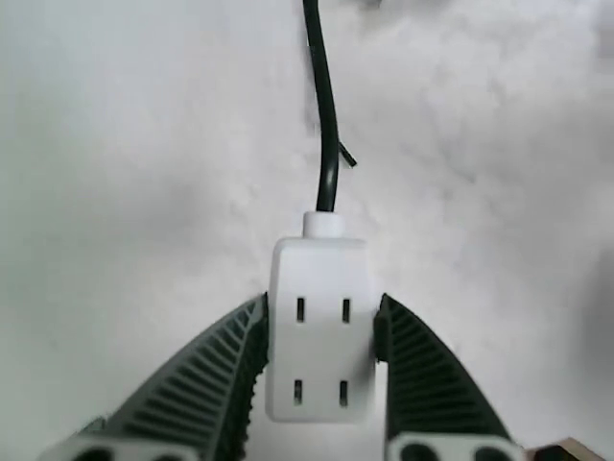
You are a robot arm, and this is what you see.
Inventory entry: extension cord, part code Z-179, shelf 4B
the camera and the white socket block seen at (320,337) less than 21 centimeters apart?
Yes.
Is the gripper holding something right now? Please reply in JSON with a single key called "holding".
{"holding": "yes"}
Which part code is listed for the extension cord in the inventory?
The listed part code is Z-179.
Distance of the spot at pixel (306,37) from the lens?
Approx. 21.6 centimeters.
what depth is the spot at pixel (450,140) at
Approx. 21.9 centimeters.
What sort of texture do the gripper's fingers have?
The fingers have a row of parallel ridges along them.
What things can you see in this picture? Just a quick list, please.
White power outlet block, black cable, black gripper fingers, pale surface
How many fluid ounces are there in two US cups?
Two US cups hold 16 US fluid ounces.
